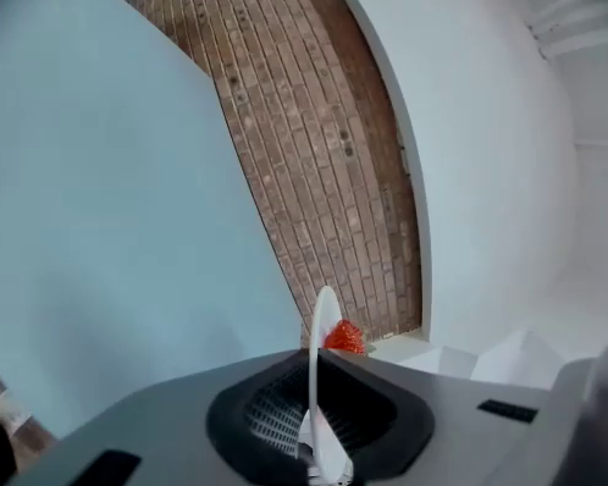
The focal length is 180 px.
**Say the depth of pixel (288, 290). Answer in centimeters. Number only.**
84.4

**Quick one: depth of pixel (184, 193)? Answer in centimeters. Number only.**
33.7

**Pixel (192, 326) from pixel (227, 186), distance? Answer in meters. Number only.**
0.434

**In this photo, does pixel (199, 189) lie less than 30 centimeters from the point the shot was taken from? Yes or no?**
no

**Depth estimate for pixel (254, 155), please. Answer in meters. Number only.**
0.703

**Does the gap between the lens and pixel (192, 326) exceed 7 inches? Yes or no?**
yes

